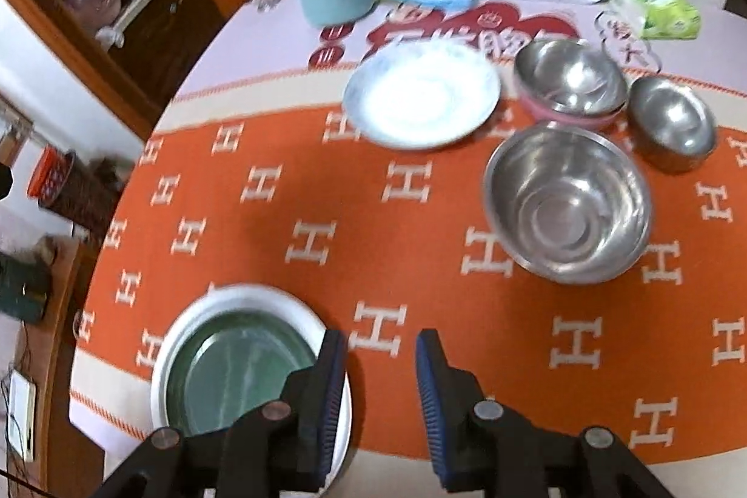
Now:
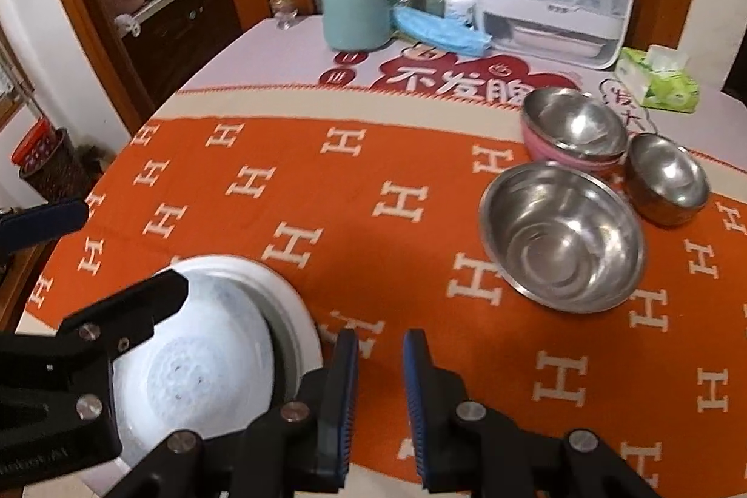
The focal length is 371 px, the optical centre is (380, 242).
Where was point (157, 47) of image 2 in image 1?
[146, 46]
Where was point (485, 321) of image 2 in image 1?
[500, 294]
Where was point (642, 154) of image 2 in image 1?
[643, 102]
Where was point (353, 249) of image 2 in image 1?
[368, 238]
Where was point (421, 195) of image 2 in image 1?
[426, 172]
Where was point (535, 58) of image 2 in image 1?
[524, 1]
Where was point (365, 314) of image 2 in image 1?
[387, 301]
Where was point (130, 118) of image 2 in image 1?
[135, 123]
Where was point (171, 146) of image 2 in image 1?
[178, 159]
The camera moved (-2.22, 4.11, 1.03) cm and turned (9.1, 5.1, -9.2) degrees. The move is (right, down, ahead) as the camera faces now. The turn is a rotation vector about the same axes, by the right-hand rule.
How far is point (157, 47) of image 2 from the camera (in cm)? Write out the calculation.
Same point in image 1: (146, 46)
Lens distortion: too large to triangulate
Depth by eye ≈ 114.0 cm
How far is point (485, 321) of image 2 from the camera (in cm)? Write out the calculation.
Same point in image 1: (500, 294)
Lens distortion: small
Corrected for the turn = (500, 294) rotated by (-9.1, -5.1, 9.2) degrees = (454, 370)
Disparity in y = 370 - 321 = 49 px
Pixels from centre = 370 - 242 = 128 px
Depth = (focal length * move down - pixels from centre * move ahead) / disparity = (371 * 4.11 - 128 * 1.03) / 49 = (1524.81 - 131.84) / 49 = 1392.97 / 49 = 28.4 cm
